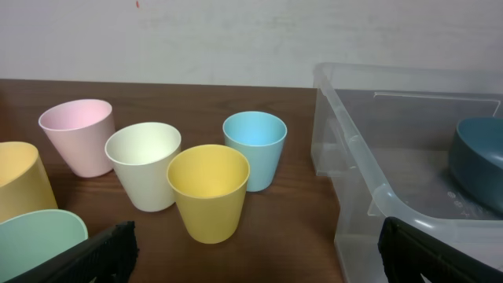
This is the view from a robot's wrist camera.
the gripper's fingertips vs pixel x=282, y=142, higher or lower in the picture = lower
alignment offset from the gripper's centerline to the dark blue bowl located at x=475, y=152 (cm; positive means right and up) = (26, -7)
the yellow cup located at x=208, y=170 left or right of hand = left
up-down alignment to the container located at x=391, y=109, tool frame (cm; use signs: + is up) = -5
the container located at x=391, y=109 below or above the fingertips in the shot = above
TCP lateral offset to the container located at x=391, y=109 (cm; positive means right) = 20
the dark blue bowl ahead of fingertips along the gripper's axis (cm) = 19
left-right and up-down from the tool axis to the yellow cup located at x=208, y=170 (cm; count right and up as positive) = (-5, -8)
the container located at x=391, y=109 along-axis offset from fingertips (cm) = 29
